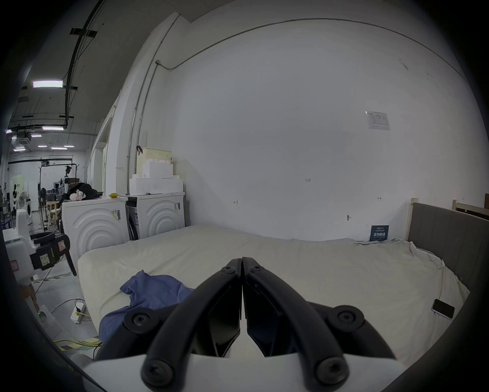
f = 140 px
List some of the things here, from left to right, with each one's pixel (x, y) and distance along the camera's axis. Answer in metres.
1. white foam box: [138, 186], 1.026 m
2. white washing machine: [150, 215], 1.103 m
3. white foam box: [152, 168], 1.157 m
4. blue cloth: [156, 292], 0.411 m

